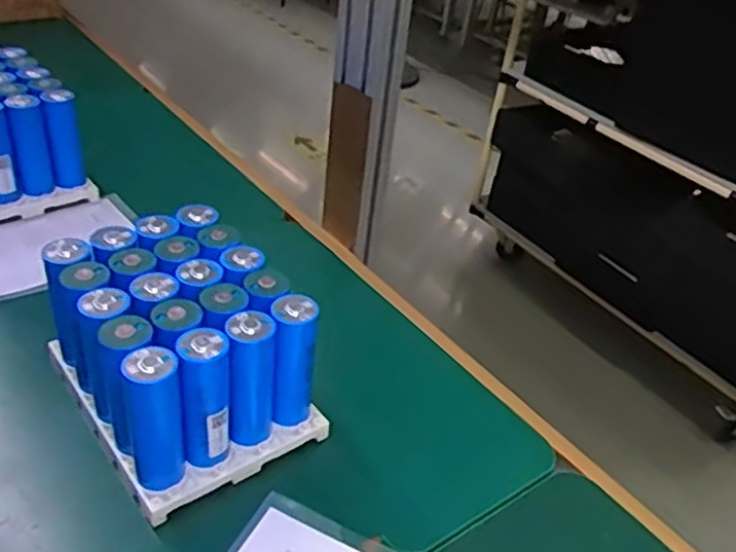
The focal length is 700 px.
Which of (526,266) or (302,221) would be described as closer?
(302,221)

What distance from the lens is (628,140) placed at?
191.3 centimetres

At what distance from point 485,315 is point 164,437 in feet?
7.064

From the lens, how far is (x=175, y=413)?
53.7cm

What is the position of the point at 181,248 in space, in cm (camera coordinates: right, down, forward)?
(-17.0, -2.5, 63.4)

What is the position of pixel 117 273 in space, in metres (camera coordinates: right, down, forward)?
(-0.218, -0.002, 0.603)

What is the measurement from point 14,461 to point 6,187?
42.1 cm

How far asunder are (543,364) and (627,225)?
0.581 metres

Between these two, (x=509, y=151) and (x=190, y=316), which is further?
(x=509, y=151)

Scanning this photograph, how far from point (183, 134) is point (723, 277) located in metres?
1.470

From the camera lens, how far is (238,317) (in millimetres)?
561

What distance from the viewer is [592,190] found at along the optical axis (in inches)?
87.30

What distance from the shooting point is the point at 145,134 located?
4.579 feet

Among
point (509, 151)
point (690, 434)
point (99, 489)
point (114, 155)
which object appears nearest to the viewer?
point (99, 489)

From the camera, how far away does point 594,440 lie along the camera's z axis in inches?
88.17

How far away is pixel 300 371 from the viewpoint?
1.988ft

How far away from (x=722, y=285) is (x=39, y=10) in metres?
1.882

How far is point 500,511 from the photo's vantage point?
600 mm

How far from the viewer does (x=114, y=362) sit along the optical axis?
512 millimetres

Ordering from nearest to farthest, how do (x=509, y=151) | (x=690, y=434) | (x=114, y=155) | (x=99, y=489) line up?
(x=99, y=489) < (x=114, y=155) < (x=690, y=434) < (x=509, y=151)

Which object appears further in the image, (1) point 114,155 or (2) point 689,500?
(2) point 689,500

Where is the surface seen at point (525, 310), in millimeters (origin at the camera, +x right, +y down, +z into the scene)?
(560, 125, 2480)

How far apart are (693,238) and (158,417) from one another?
1.793m
